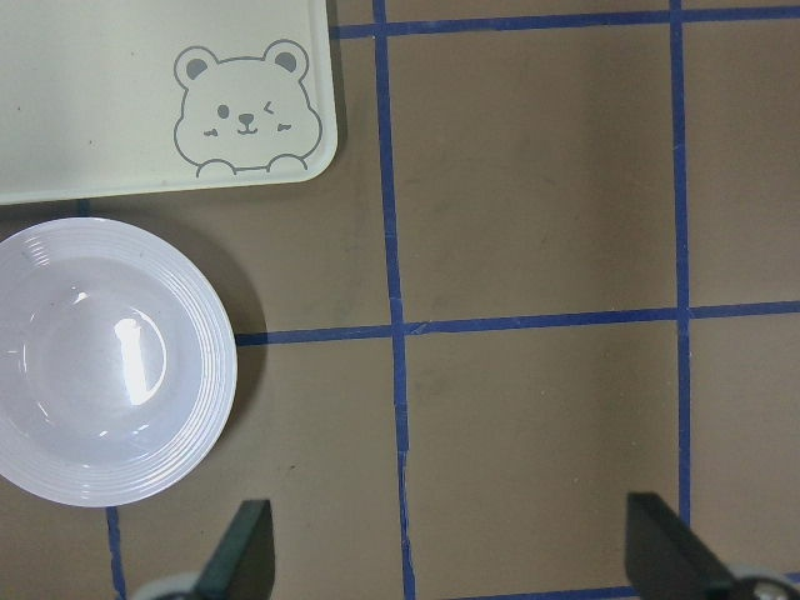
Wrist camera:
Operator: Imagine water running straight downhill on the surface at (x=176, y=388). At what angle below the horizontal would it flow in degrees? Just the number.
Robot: 23
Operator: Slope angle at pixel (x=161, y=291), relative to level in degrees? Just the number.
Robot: 33
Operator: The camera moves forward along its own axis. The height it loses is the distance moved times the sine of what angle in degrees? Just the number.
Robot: 85
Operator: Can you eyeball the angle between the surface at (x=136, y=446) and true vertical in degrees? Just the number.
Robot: 64
